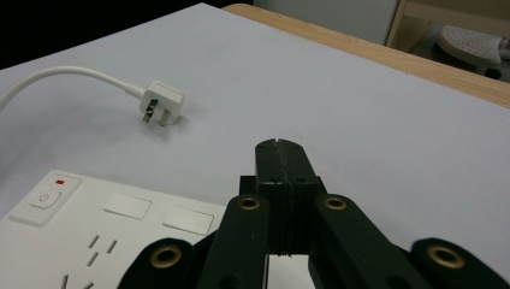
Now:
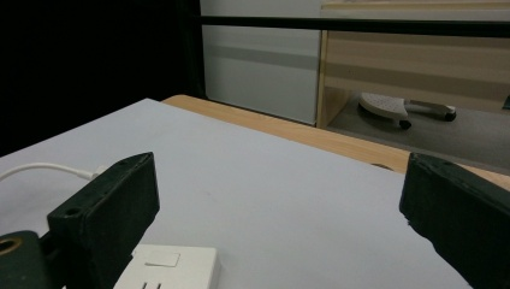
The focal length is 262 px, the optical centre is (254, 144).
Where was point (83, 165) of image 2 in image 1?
[132, 78]
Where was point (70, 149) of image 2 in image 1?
[113, 58]
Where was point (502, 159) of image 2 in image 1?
out of view
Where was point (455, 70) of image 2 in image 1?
out of view
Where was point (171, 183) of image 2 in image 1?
[246, 116]
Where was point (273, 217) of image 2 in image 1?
[406, 186]
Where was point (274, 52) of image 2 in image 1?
out of view
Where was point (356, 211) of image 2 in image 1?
out of view
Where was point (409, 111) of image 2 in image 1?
[503, 58]
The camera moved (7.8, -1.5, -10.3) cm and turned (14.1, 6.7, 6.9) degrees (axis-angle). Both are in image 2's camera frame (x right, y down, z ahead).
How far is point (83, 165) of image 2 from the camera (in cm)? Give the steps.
Same point in image 1: (132, 78)
Lens distortion: small
Corrected for the turn = (132, 78) rotated by (-14.1, -6.7, -6.9) degrees = (92, 159)
Shift in x = 92 - 83 = 9 px, too small to triangulate
Depth ~ 41.9 cm
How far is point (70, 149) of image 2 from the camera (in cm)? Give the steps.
Same point in image 1: (113, 58)
Lens distortion: small
Corrected for the turn = (113, 58) rotated by (-14.1, -6.7, -6.9) degrees = (72, 141)
Shift in y = 141 - 149 = -8 px, too small to triangulate
Depth ~ 46.3 cm
